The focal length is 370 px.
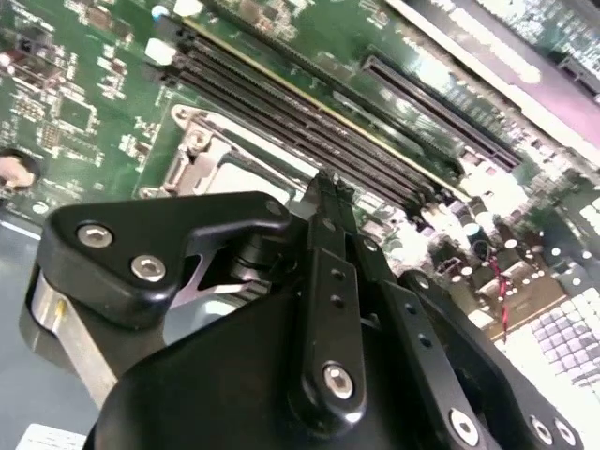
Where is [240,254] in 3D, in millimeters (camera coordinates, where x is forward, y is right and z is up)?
(107, -17, -9)

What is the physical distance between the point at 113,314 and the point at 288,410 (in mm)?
36

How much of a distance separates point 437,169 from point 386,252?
2.90 inches

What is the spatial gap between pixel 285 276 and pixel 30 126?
167 mm

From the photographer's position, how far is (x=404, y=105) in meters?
0.168

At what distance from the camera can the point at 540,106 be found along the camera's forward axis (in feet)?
0.317

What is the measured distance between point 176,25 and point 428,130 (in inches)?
4.63

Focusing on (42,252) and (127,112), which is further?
(127,112)

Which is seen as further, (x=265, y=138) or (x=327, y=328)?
(x=265, y=138)

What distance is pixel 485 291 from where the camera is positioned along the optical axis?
8.70 inches

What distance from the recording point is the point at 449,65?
0.298 feet

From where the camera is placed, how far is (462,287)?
0.230 m

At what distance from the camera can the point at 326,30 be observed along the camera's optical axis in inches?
5.97

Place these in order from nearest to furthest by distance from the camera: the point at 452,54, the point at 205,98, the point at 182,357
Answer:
the point at 182,357 → the point at 452,54 → the point at 205,98

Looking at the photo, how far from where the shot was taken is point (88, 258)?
0.067 meters

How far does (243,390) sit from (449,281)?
0.676 feet

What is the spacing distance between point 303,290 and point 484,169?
143mm

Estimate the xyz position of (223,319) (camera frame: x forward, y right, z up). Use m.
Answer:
(0.074, -0.015, -0.019)

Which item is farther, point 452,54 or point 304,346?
point 452,54

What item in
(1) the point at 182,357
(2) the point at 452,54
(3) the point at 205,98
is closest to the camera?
(1) the point at 182,357

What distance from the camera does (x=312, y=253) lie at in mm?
97

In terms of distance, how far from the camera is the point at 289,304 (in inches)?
3.32

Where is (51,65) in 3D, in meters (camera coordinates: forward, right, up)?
(0.166, -0.111, 0.071)
